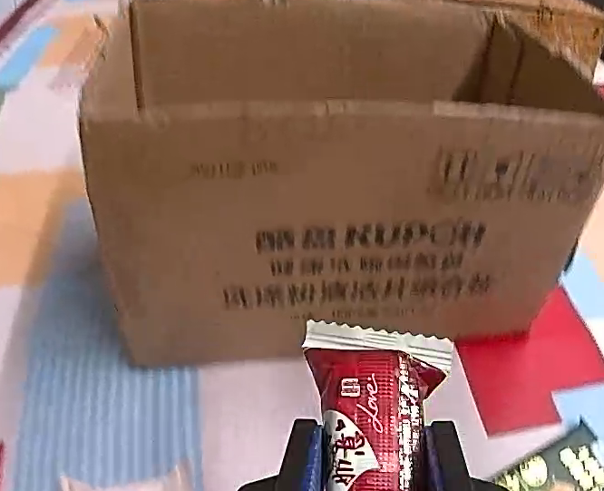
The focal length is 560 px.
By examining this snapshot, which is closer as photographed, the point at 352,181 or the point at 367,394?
the point at 367,394

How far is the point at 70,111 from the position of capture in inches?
19.12

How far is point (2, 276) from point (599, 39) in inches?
27.05

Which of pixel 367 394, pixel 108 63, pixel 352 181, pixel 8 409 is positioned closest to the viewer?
pixel 367 394

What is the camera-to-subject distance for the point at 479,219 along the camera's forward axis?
236 millimetres

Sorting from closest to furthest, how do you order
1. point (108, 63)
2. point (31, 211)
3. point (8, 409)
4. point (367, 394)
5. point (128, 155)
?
point (367, 394), point (128, 155), point (108, 63), point (8, 409), point (31, 211)

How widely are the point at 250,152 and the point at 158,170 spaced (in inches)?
1.36

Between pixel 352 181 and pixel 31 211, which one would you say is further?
pixel 31 211

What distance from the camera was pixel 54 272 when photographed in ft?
1.094

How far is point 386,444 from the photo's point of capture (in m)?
0.106

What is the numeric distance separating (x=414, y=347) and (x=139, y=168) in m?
0.125

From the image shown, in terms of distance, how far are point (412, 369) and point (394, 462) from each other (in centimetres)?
2.2

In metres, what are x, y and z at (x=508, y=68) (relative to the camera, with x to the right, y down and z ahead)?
(0.122, -0.111, 0.312)

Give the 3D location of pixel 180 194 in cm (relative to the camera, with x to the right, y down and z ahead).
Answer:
(-4.6, -2.0, 20.8)

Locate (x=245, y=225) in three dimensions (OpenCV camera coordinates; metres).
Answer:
(-0.023, -0.008, 0.223)

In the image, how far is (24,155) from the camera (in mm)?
431

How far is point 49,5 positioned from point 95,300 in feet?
2.111

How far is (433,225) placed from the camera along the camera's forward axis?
9.28 inches

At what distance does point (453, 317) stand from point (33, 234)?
28.3cm

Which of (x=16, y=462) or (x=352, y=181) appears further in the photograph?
(x=16, y=462)

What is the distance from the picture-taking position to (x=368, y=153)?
8.13 inches

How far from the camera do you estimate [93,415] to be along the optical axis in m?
0.262

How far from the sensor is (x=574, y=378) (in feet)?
0.945
